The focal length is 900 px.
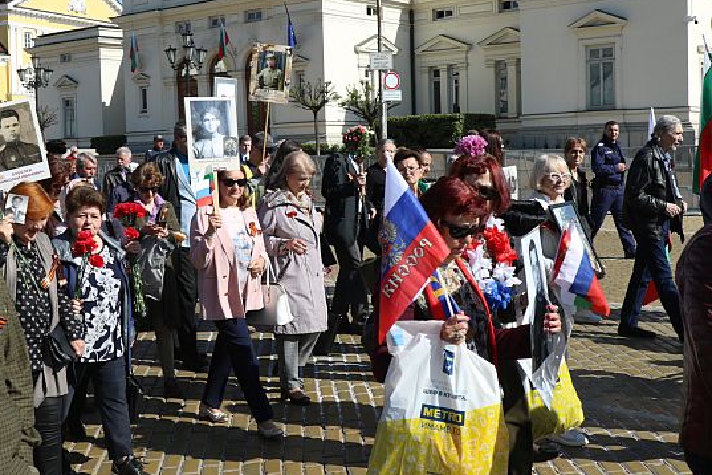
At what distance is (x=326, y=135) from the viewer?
123 feet

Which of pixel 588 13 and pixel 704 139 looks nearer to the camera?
pixel 704 139

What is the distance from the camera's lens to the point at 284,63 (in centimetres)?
1283

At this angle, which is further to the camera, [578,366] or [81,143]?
[81,143]

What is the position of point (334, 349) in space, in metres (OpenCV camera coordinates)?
(-0.21, 1.11, 9.10)

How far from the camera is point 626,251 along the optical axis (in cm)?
1372

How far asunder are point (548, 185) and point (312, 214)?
6.37 ft

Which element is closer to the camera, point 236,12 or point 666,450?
point 666,450

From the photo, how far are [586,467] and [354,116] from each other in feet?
108

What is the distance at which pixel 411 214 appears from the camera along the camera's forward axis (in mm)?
3396

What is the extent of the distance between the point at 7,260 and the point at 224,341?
7.82 ft

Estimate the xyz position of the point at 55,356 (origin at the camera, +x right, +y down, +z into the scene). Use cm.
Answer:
(-160, 63, 484)

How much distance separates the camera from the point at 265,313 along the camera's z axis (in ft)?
22.7

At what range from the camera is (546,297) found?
3748 mm

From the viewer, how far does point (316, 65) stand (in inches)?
1457

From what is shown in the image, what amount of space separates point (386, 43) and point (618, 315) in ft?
96.0

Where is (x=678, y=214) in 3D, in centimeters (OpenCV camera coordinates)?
(312, -23, 880)

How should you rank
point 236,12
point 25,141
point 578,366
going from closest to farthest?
1. point 25,141
2. point 578,366
3. point 236,12

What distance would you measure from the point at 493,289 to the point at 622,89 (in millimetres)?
30694

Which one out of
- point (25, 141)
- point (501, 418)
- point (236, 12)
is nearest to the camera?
point (501, 418)

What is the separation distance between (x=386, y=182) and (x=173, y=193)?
6.27 meters

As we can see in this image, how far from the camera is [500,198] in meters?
4.06

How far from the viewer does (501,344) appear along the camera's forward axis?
142 inches
